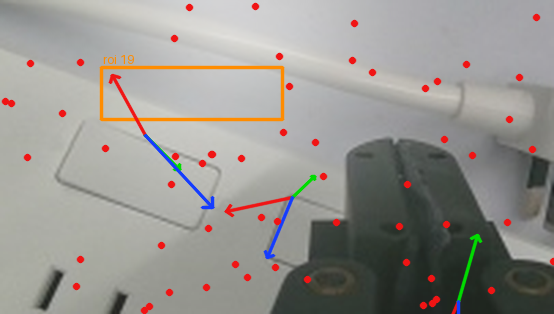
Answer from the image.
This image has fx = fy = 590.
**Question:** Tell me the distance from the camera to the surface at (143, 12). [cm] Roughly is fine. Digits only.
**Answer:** 14

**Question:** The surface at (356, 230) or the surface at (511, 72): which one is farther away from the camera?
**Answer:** surface at (511, 72)

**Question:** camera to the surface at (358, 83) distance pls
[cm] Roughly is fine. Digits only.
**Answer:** 13

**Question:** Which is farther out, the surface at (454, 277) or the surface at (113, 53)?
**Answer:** surface at (113, 53)

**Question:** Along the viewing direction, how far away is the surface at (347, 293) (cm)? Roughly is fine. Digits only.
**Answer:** 7

